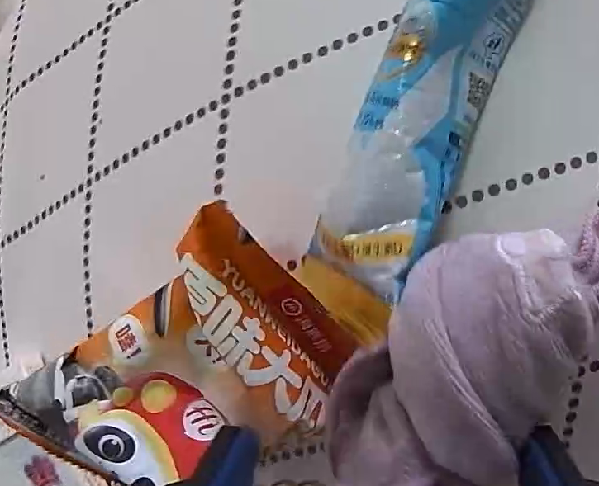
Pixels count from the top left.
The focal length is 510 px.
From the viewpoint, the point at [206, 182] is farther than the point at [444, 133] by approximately 35 millimeters.
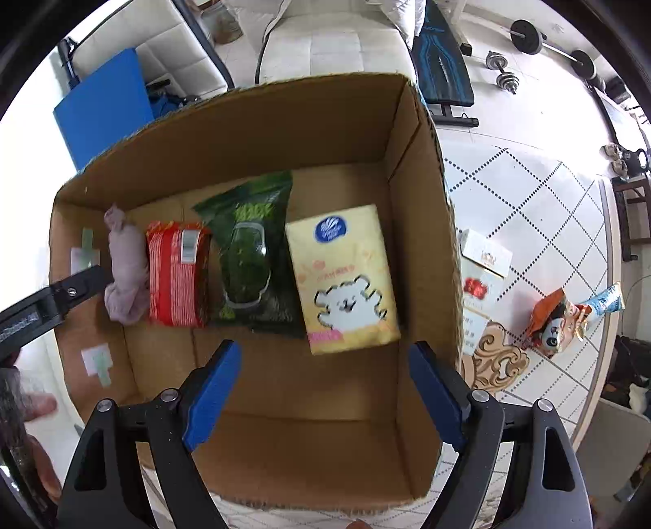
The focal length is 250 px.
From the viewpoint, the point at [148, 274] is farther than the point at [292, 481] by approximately 64 millimeters.
